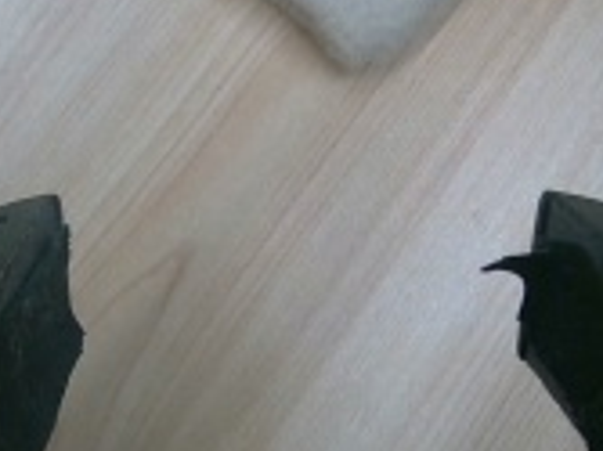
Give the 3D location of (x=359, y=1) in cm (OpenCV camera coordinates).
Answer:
(1.3, -5.0, 17.9)

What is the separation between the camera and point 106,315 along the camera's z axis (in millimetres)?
174

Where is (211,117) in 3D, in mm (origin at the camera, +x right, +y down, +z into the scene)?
(-21, -25, 184)

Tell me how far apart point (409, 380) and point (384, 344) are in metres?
0.010

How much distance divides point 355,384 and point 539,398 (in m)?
0.046

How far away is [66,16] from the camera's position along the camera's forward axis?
0.180m

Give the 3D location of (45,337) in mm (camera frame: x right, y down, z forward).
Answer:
(-31, 14, 92)

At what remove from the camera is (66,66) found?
0.586ft

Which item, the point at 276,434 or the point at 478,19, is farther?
the point at 478,19

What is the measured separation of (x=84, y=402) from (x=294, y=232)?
0.062 meters

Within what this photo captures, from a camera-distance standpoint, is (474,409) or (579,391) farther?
(474,409)

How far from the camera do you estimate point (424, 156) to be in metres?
0.193

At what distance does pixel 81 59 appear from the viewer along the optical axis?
179 mm

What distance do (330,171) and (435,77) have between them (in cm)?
3.5

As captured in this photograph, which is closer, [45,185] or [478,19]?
[45,185]

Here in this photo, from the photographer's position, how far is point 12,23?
17.7 cm

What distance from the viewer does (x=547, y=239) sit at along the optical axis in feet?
0.347

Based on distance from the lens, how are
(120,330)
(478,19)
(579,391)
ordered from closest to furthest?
(579,391), (120,330), (478,19)

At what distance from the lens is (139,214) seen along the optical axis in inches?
7.00

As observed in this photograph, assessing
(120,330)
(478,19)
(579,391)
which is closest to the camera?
(579,391)

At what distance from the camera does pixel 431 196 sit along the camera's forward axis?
19.2 cm

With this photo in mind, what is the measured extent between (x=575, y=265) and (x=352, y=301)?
0.091m

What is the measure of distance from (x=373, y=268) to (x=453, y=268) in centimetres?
2.0
